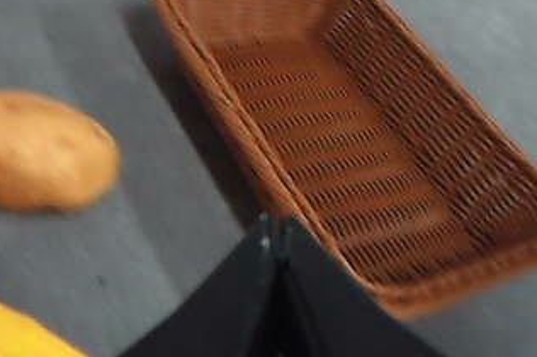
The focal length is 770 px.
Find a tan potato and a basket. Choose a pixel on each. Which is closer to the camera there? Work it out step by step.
Tan potato: pixel (17, 148), depth ≈ 39.5 cm
Basket: pixel (357, 136), depth ≈ 55.8 cm
Compare the depths: 39.5 < 55.8
Answer: tan potato
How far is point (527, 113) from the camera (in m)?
0.675
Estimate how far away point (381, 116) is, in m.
0.583
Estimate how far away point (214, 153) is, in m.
0.509
